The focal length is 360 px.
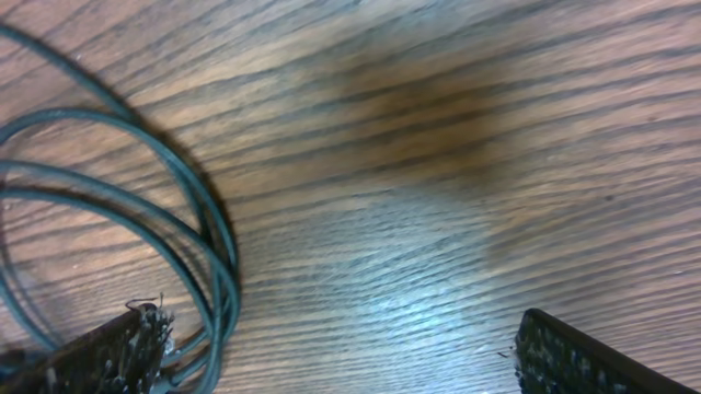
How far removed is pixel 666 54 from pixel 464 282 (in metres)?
0.082

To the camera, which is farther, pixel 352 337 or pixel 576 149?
pixel 352 337

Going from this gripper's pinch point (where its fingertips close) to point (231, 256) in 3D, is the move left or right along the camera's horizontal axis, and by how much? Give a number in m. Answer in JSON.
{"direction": "left", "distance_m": 0.041}

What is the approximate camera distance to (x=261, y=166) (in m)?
0.113

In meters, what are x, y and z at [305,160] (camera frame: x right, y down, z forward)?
(-0.013, -0.011, 0.110)

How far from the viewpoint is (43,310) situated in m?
0.146

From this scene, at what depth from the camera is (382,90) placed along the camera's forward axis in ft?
0.329

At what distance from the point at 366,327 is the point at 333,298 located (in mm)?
17

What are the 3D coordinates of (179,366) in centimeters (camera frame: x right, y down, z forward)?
(-7.1, 7.2, 14.8)

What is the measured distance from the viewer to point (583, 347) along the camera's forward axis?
2.79 inches

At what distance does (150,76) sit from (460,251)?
0.363ft

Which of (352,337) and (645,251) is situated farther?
(352,337)

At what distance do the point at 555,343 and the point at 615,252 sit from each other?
1.95 inches

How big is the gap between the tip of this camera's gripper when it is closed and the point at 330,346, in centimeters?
4.7

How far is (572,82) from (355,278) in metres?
0.087

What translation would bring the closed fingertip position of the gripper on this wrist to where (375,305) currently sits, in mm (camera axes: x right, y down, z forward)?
(10, 4, 31)

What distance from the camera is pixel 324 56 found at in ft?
0.324

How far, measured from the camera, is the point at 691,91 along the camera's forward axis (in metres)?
0.091

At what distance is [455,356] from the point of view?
130 millimetres

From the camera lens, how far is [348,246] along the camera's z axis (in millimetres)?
119

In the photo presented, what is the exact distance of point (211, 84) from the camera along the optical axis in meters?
0.105

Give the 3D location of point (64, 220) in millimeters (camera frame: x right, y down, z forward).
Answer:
(-104, 9, 129)

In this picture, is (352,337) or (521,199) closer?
(521,199)

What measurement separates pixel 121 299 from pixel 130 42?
0.097 metres

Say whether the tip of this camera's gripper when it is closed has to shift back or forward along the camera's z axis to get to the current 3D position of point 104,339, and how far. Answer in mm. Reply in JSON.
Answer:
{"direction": "back", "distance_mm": 22}
